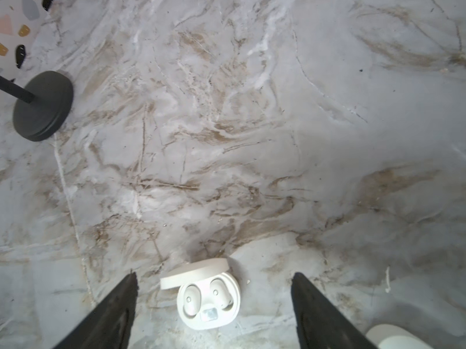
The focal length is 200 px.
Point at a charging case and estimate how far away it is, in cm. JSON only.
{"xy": [196, 274], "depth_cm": 15.1}
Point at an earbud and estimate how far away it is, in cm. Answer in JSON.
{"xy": [192, 295], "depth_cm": 17.4}
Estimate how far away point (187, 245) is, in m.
0.209
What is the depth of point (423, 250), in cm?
15.4
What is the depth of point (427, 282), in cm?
14.9
